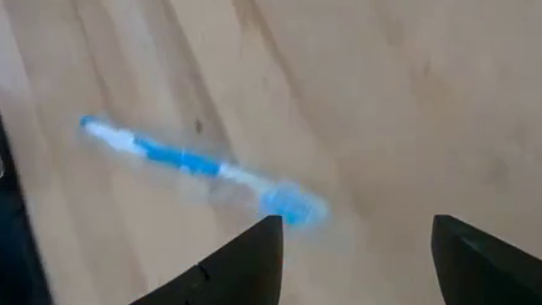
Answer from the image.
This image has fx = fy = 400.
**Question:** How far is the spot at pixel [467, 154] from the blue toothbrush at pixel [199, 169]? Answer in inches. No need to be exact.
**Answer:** Estimated: 6 in.

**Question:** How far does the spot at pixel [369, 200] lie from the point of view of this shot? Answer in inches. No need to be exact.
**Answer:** Somewhere near 7 in.

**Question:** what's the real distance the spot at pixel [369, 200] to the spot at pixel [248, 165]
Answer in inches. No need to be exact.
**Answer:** I'd say 3 in.

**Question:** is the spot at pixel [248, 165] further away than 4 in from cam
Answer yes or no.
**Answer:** Yes.

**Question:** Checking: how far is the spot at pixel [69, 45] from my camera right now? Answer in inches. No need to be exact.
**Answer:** Roughly 12 in.

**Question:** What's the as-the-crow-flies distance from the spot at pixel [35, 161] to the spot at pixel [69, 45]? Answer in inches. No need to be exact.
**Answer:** My estimate is 4 in.

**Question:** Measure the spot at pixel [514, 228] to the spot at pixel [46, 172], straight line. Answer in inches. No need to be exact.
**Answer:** About 12 in apart.

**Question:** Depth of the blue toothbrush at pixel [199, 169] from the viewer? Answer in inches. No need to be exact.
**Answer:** Maybe 9 in.

